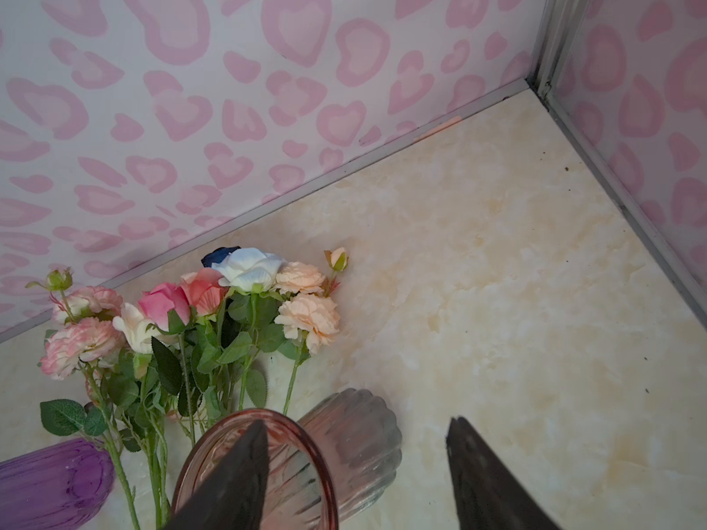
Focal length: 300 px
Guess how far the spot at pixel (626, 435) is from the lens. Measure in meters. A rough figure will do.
0.28 meters, roughly.

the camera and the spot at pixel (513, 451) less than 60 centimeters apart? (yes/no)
yes

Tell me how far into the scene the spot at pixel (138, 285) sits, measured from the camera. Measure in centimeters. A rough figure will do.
The depth is 52 centimeters.

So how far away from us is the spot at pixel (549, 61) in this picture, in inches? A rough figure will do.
Roughly 16 inches.

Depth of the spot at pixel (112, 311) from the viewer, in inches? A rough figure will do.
Looks like 16 inches.

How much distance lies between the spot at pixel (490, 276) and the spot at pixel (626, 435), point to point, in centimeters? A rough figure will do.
They're about 19 centimeters apart.

